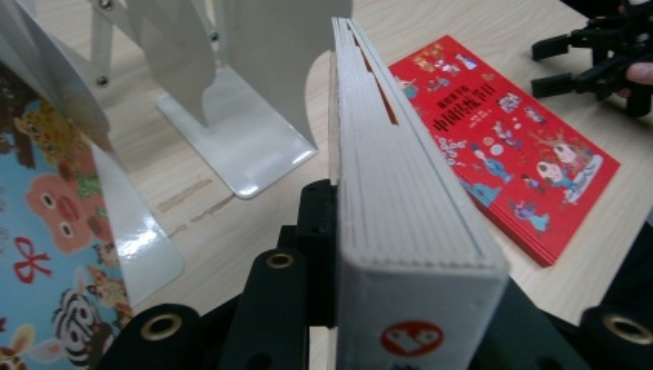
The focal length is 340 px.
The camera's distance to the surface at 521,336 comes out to 2.1 inches.
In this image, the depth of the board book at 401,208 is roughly 1.8 inches.
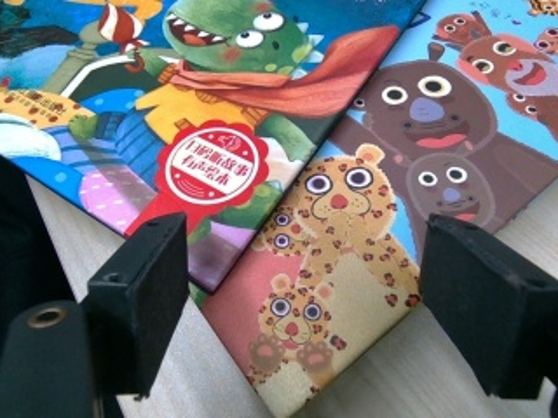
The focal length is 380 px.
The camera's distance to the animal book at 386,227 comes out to 4.6 inches.
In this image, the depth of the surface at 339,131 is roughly 5.4 inches.
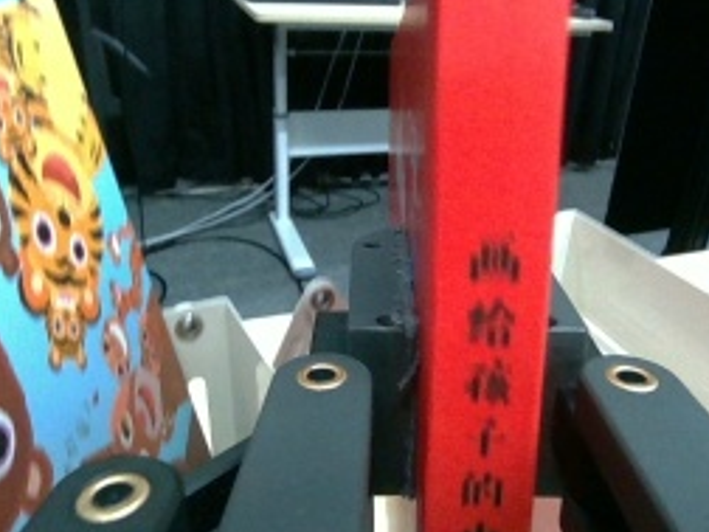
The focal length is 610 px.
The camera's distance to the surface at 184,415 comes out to 8.3 inches.
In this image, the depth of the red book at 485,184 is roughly 2.4 inches.
